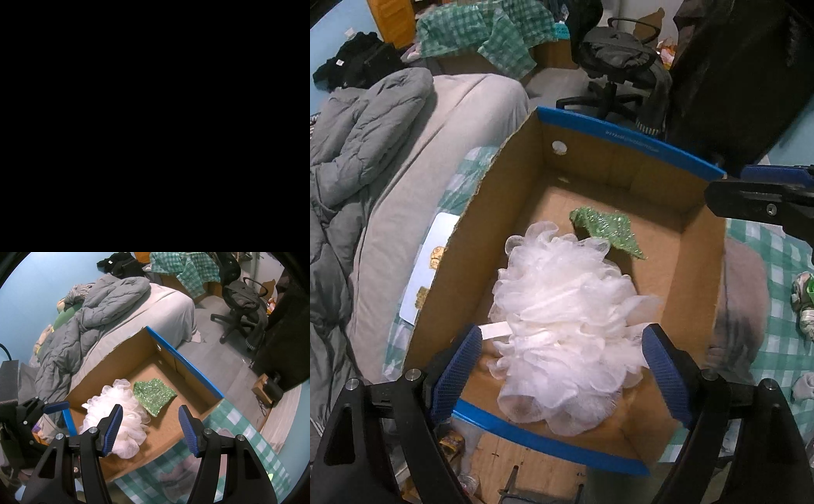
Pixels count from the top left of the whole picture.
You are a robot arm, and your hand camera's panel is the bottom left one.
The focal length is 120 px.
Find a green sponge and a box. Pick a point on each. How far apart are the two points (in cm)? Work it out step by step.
Green sponge: pixel (154, 394), depth: about 25.9 cm
Box: pixel (108, 360), depth: about 26.6 cm
Offset across the image: about 13.0 cm
Depth offset = 26.6 - 25.9 = 0.7 cm
Total distance = sqrt(offset across the image^2 + depth offset^2) = sqrt(13.0^2 + 0.7^2) = 13.0 cm
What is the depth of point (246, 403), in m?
0.773
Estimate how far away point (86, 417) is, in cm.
20.1
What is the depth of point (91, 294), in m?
0.806
